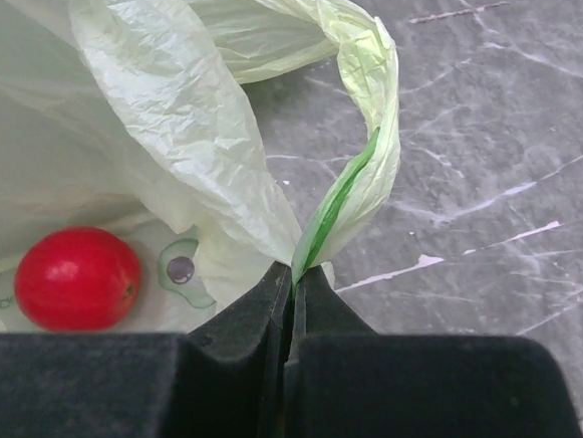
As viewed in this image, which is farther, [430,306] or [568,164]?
[568,164]

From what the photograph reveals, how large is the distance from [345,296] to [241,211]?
0.242m

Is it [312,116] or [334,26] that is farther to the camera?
[312,116]

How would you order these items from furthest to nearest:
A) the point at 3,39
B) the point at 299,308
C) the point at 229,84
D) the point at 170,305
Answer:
the point at 170,305
the point at 3,39
the point at 229,84
the point at 299,308

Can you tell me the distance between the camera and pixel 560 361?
34.4 centimetres

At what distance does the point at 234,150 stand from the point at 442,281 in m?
0.272

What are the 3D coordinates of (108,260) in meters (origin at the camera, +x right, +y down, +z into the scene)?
(-0.123, 0.028, 0.300)

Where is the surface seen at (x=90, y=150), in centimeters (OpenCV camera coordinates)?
(-11.4, -3.9, 25.2)

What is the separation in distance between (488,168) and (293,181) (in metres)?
0.175

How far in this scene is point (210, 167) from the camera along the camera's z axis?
0.136 metres

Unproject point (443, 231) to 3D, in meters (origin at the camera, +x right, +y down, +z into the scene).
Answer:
(0.130, 0.011, 0.368)

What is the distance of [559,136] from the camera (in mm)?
385

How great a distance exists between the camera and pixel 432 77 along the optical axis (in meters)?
0.398

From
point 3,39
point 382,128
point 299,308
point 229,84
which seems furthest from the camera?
point 3,39

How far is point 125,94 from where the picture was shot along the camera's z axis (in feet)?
0.445

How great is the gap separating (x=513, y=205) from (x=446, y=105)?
10.8 cm

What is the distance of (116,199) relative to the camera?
0.304m

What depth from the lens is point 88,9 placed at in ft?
0.449

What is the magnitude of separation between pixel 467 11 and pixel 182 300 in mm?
378

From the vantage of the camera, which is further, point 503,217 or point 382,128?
point 503,217

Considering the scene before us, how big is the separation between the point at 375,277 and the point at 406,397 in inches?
13.29

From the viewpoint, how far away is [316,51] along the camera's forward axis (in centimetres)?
15.3

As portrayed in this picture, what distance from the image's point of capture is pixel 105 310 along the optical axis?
30.5 cm
